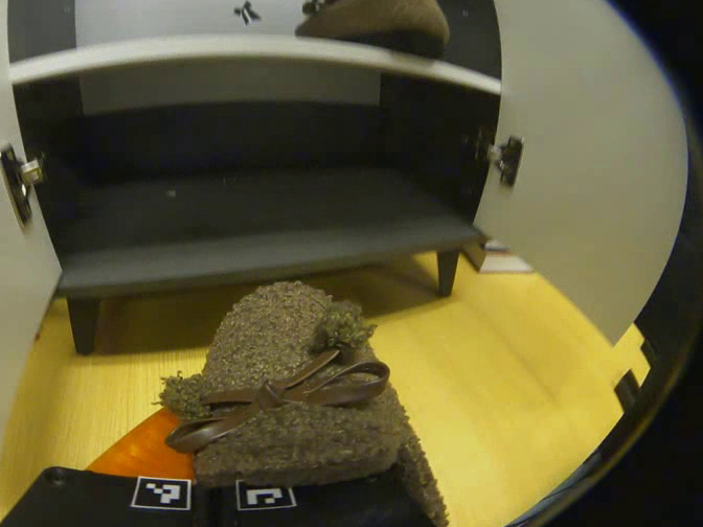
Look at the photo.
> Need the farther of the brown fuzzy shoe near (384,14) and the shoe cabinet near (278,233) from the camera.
The shoe cabinet.
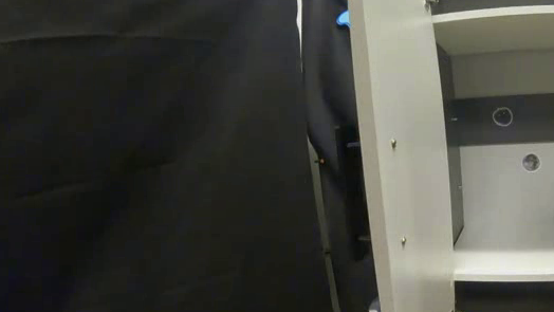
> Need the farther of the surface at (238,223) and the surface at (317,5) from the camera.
The surface at (317,5).
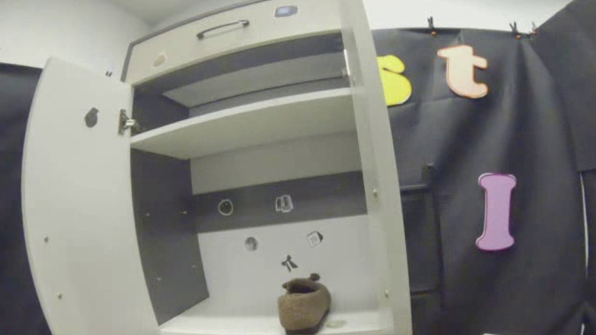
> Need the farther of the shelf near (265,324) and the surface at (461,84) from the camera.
The surface at (461,84).
